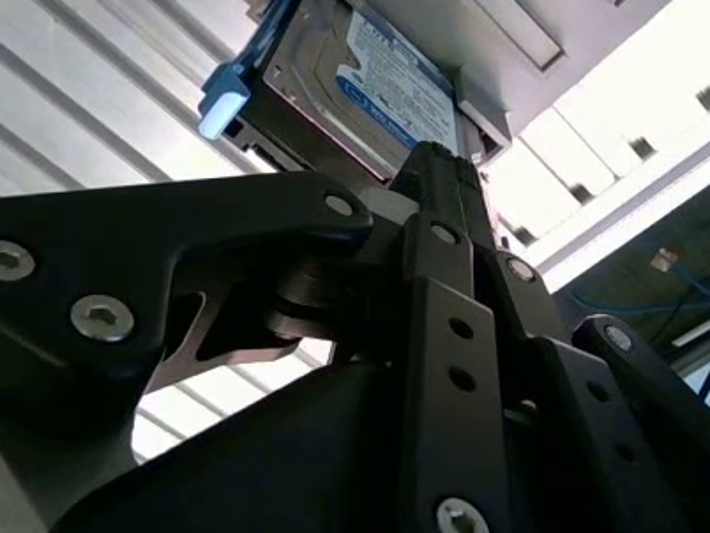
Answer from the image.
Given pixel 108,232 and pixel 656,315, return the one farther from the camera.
Pixel 656,315
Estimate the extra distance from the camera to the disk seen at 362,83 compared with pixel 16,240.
6 in
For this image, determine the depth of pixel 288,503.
3 in
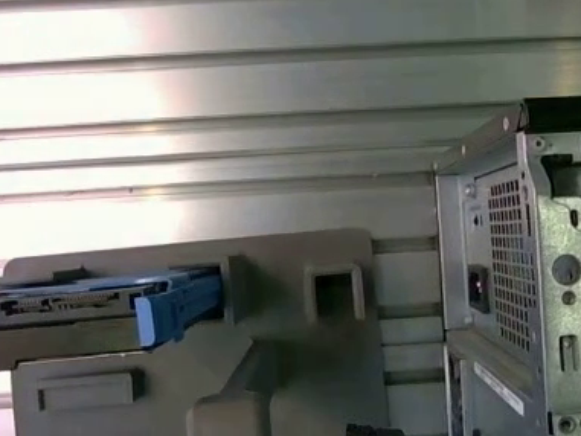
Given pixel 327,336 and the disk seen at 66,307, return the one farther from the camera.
Pixel 327,336
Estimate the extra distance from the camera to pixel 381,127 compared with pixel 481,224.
2 in
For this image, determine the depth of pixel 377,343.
14 in
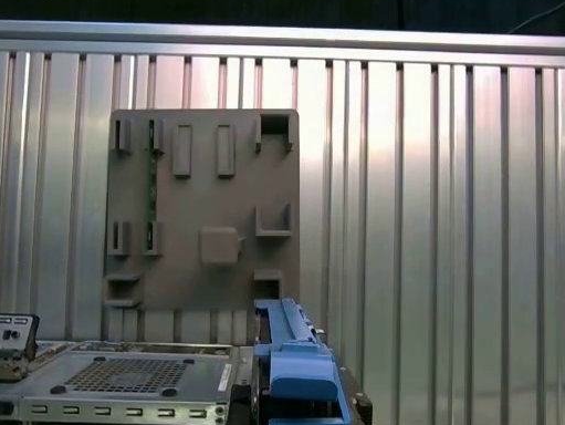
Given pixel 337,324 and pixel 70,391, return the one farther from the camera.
Pixel 337,324
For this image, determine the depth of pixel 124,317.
18 in
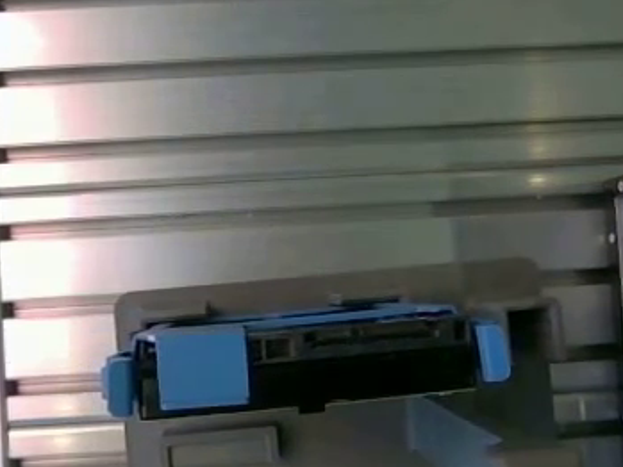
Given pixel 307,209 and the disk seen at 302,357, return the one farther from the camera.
Pixel 307,209
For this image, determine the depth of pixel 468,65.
15 in
